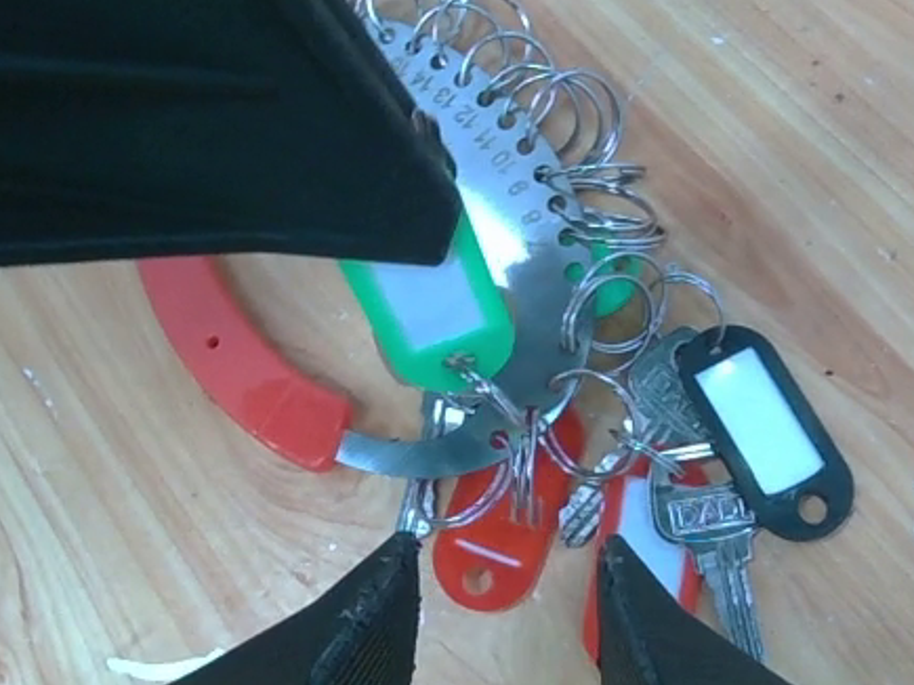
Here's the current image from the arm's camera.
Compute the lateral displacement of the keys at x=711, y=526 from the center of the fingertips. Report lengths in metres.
right: 0.040 m
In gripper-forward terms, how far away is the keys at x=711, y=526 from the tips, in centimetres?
2.4 cm
